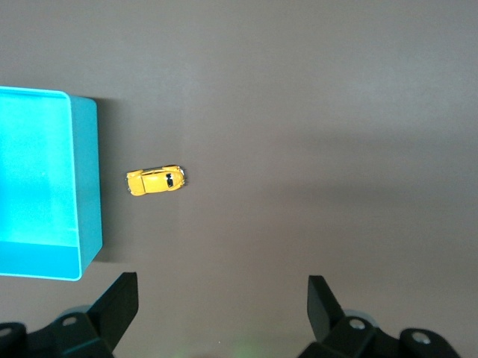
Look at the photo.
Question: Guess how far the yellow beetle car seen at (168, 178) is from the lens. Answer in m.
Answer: 0.540

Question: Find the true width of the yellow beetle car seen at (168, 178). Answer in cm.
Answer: 4.5

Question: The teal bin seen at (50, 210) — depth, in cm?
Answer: 57.9

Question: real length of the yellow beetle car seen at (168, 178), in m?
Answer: 0.108

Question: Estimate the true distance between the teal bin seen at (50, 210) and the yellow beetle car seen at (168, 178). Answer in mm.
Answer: 261

